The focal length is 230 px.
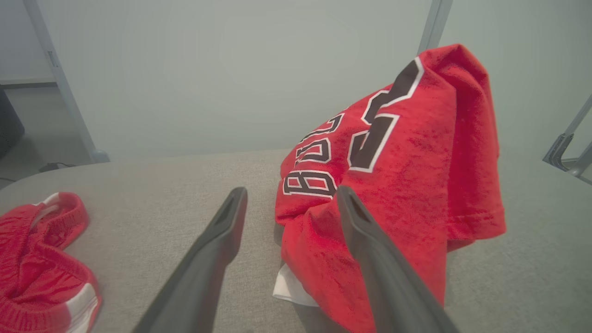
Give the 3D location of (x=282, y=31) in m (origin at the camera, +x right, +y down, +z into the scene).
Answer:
(-0.026, -0.318, 0.557)

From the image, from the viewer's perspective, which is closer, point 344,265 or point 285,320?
point 344,265

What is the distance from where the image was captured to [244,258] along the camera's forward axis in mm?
219

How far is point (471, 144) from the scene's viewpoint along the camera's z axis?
0.150m

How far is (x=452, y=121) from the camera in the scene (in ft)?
0.470

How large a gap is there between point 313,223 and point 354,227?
0.301ft

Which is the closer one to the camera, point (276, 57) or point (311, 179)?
point (311, 179)

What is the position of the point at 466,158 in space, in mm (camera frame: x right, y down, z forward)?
(119, -1, 152)

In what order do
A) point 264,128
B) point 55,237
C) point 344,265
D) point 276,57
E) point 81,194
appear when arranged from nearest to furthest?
point 344,265 → point 55,237 → point 81,194 → point 276,57 → point 264,128

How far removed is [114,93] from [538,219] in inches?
33.98

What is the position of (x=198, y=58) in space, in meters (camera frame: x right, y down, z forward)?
(-0.232, -0.249, 0.551)

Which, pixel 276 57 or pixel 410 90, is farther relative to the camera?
pixel 276 57

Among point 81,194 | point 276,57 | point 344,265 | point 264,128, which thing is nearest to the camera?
point 344,265

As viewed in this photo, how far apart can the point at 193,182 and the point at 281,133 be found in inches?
16.62

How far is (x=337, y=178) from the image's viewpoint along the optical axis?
197 millimetres

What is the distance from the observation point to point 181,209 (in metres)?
0.273

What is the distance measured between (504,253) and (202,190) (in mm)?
368

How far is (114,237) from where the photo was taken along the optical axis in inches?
9.24

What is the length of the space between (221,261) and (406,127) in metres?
0.128

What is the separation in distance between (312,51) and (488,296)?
591 millimetres

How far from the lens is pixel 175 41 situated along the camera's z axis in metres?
0.521

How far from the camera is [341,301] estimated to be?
0.444ft

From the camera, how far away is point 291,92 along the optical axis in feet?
2.129
